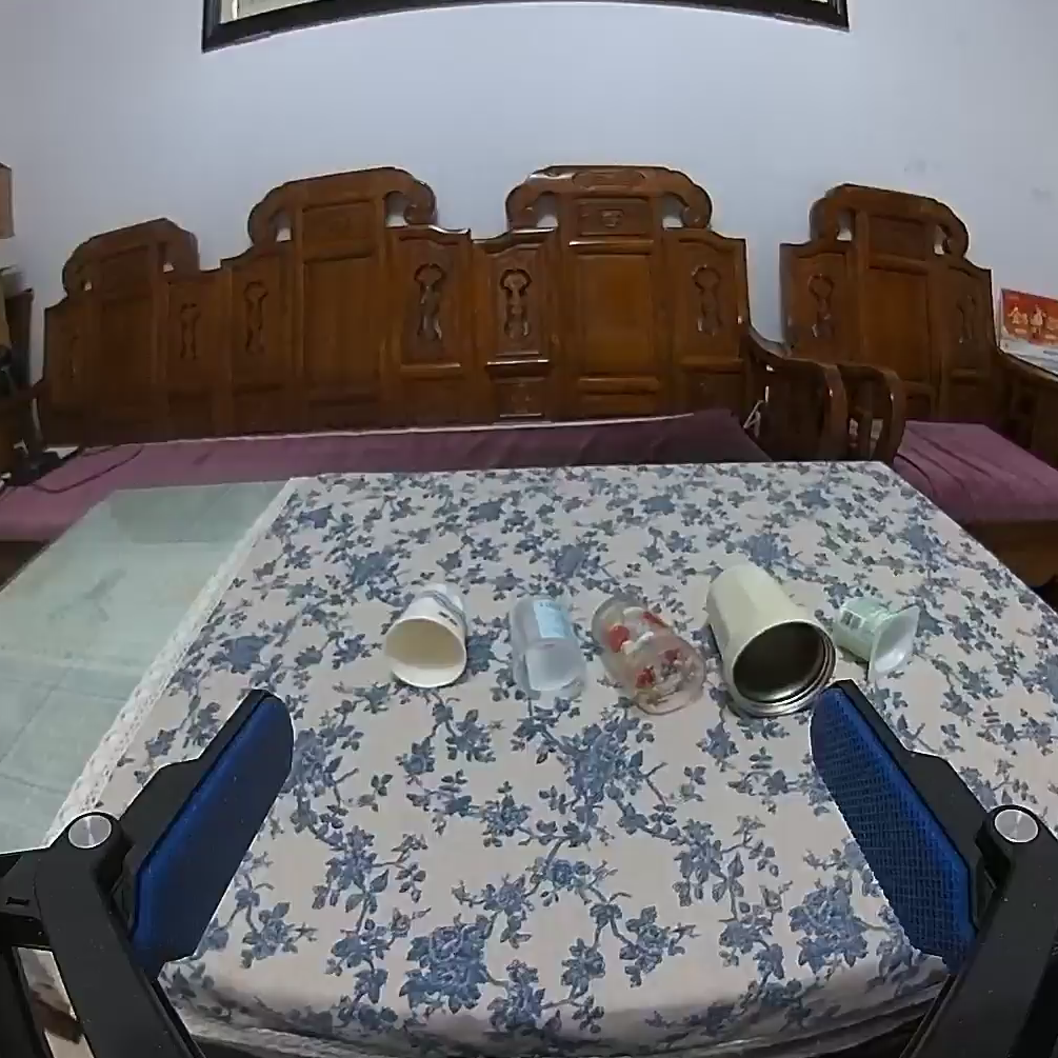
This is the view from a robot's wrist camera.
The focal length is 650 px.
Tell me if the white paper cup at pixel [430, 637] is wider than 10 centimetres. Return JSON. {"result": false}
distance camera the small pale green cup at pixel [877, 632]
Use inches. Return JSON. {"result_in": 20.0}
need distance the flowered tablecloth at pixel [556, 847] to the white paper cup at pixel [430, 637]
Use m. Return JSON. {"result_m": 0.213}
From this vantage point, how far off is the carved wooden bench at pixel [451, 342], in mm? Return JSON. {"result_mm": 1589}
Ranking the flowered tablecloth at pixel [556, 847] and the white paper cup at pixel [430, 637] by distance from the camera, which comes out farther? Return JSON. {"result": "white paper cup"}
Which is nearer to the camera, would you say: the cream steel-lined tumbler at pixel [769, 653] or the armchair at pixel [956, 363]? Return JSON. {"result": "cream steel-lined tumbler"}
